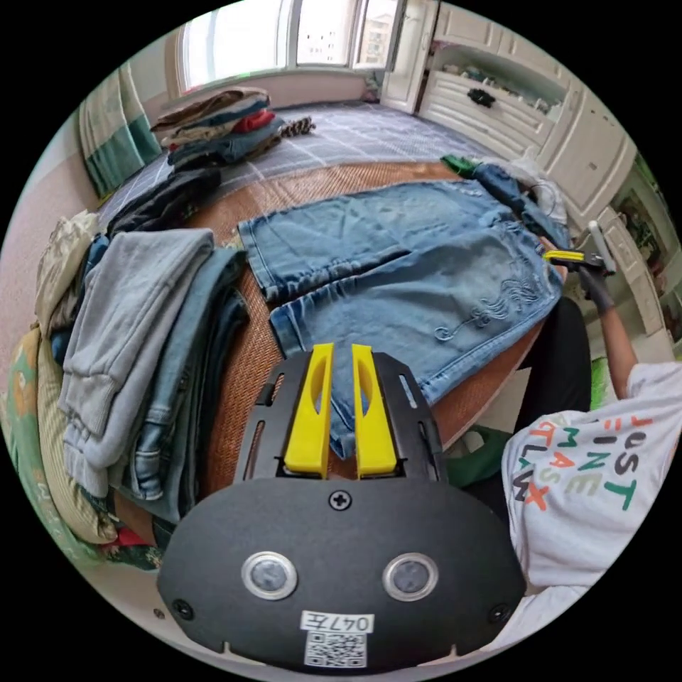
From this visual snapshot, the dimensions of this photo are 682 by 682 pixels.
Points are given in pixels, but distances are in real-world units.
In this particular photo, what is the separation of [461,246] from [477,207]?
0.37 metres

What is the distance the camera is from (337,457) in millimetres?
211

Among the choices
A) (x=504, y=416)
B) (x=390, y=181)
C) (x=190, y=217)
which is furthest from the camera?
(x=504, y=416)

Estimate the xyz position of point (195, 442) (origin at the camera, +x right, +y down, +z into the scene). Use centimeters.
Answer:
(-17.2, 11.3, 18.0)

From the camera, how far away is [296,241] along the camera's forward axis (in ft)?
1.02

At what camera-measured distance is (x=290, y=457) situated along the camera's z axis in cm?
6.3

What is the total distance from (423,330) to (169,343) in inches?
12.58

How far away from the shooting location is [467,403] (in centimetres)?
26.1

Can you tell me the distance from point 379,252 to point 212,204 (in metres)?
0.43

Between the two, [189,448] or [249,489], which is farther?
[189,448]

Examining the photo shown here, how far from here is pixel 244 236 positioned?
0.30 metres

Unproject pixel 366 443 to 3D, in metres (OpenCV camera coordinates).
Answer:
(0.009, 0.036, 0.069)

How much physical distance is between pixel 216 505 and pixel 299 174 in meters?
0.66

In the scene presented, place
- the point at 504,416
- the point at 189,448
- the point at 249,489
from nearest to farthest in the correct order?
the point at 249,489 < the point at 189,448 < the point at 504,416

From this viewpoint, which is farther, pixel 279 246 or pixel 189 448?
pixel 279 246

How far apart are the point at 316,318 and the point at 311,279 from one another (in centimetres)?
6.2

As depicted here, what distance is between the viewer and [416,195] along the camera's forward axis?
436 mm

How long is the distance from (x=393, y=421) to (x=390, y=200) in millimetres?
518

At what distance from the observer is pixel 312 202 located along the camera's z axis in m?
0.36

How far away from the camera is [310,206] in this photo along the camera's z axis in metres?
0.36

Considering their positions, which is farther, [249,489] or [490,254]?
[490,254]

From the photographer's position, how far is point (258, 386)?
0.23m

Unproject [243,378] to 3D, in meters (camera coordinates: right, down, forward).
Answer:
(-0.123, 0.040, 0.228)
